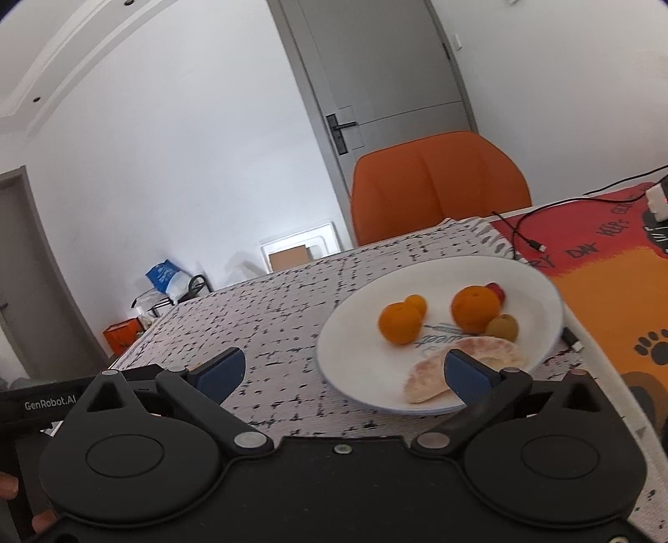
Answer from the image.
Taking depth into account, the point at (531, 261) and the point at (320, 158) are 5ft apart.
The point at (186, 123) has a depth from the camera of 5ft.
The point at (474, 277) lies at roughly 1ft from the camera.
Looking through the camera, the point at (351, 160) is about 5ft away.
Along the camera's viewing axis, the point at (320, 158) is 5ft out.
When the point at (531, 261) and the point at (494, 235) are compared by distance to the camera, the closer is the point at (531, 261).
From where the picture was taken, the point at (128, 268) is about 6ft away.
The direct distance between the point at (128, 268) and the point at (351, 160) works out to 6ft.
